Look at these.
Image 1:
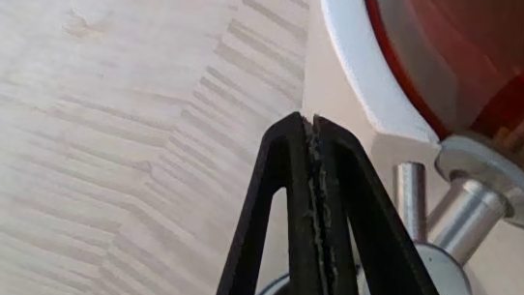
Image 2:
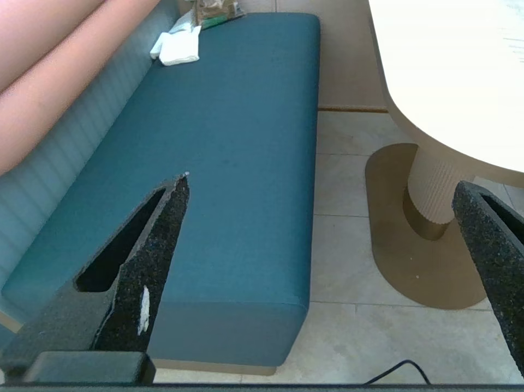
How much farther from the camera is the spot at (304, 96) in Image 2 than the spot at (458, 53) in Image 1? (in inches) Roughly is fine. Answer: 31 inches
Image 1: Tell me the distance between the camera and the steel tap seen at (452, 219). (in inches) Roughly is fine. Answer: around 6 inches
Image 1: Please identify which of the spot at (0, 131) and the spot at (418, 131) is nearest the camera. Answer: the spot at (418, 131)
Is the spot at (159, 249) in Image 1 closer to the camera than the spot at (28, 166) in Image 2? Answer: yes
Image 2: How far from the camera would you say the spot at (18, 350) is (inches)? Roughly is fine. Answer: around 3 inches
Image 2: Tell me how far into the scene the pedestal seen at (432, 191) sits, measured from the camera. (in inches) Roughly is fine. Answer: around 38 inches
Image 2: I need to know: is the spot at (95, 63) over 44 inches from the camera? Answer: no
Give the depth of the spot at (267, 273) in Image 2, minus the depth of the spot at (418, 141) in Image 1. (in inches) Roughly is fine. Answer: 16 inches
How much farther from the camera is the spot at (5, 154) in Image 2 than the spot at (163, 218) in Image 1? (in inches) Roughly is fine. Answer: 6 inches
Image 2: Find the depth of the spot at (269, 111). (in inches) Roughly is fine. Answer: around 35 inches
